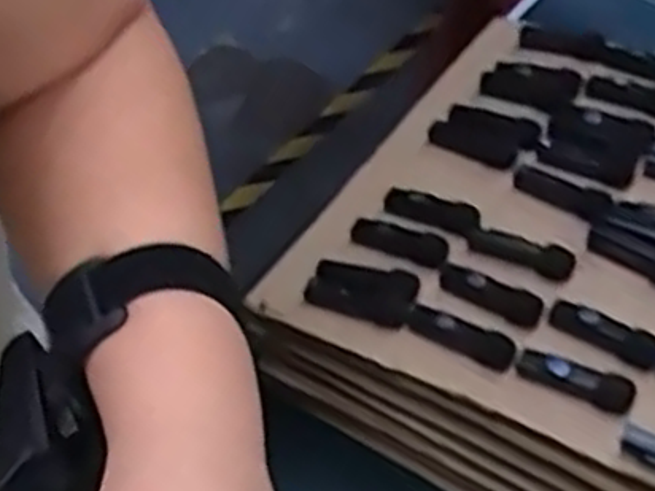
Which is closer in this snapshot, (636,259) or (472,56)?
(636,259)

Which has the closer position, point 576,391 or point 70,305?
point 70,305

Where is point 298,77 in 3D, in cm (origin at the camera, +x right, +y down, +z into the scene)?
(-6.1, -34.3, 211.1)

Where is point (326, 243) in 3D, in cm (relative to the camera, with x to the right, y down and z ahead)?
(-0.1, -0.1, 66.2)

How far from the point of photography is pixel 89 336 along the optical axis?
33.4 cm

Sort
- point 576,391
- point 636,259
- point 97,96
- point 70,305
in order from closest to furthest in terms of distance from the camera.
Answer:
point 70,305 → point 97,96 → point 576,391 → point 636,259

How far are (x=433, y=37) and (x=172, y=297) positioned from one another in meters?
1.804

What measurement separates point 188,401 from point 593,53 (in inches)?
21.69

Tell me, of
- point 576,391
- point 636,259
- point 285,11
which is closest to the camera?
point 576,391

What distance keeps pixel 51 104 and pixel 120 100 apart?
26 millimetres

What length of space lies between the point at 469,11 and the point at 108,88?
5.850 feet

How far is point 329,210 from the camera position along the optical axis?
27.11 inches

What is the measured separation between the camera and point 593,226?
0.659 m

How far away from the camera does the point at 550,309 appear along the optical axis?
616mm

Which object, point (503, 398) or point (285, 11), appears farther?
point (285, 11)

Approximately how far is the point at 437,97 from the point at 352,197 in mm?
113

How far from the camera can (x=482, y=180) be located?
0.694m

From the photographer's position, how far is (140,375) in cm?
31.9

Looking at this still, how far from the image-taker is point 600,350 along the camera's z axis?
0.599 metres

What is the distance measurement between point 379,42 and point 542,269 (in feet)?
5.419

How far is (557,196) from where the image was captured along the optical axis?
2.227 feet

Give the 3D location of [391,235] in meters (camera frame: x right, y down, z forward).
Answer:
(0.041, -0.006, 0.659)

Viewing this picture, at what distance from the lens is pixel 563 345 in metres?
0.605
